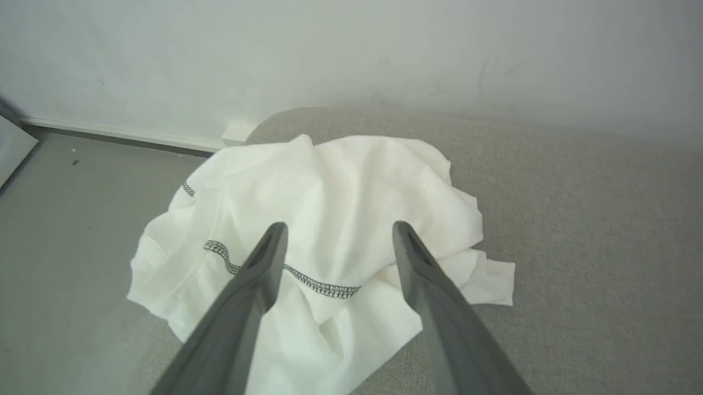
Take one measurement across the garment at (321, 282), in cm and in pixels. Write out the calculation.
True size ~ 20.2 cm
Edges: (246, 146), (372, 374)
Apparent size = sqrt((372 - 246)**2 + (374 - 146)**2) = 260 px
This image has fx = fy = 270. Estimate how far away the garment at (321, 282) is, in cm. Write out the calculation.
Depth = focal length * true size / apparent size = 270 * 20.2 / 260 = 21.0 cm
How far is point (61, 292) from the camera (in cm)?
69.2
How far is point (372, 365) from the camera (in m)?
0.160
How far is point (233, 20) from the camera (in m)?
0.419
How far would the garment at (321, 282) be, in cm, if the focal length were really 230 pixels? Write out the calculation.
Depth = focal length * true size / apparent size = 230 * 20.2 / 260 = 17.9 cm
